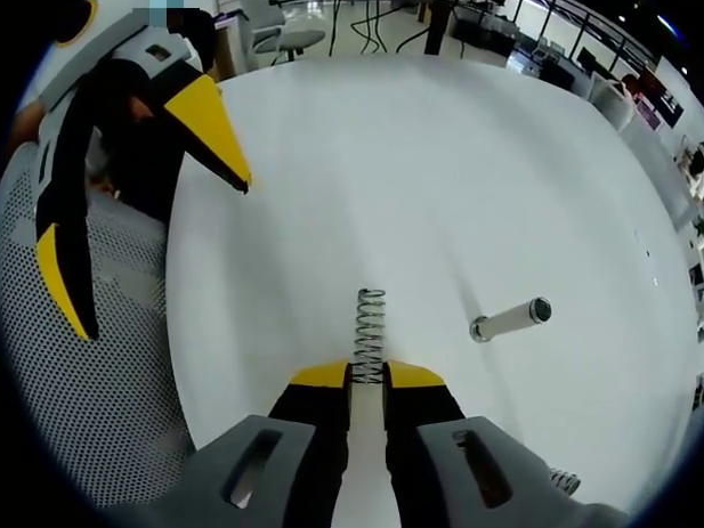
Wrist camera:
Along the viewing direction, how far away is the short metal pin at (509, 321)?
9.5 centimetres.
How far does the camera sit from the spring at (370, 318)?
13.4 centimetres.
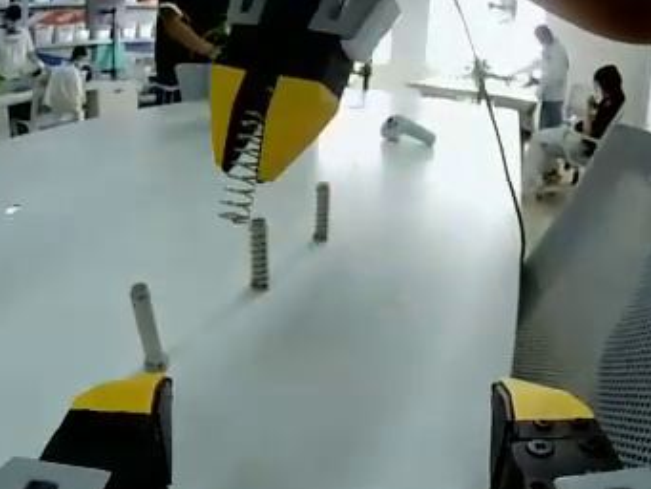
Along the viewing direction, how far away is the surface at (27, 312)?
25.5 centimetres.
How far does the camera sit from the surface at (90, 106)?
248.1 centimetres.
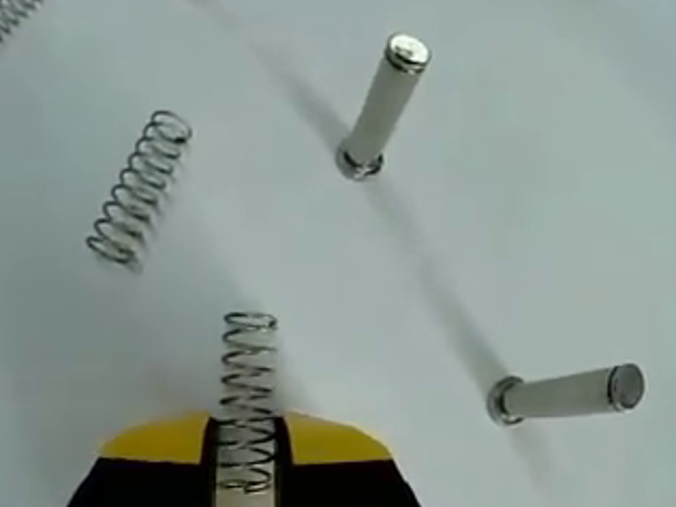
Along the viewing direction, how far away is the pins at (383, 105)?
12.2 centimetres.
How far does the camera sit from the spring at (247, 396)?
12.5 centimetres.
